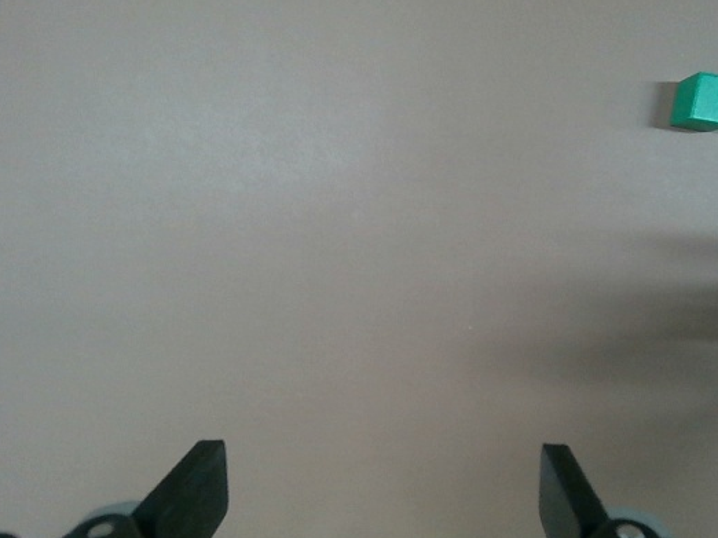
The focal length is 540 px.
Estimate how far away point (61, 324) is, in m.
0.66
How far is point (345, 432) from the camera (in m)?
0.67
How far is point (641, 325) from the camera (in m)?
0.64
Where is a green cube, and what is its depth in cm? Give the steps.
Pixel: (706, 101)
Edges: (702, 130), (711, 73)
Size in pixels = √((711 − 702)² + (130 − 73)²) = 58 px
True size ≈ 5.9 cm
Distance = focal length × true size / size in pixels = 540 × 5.9 / 58 = 54.9 cm
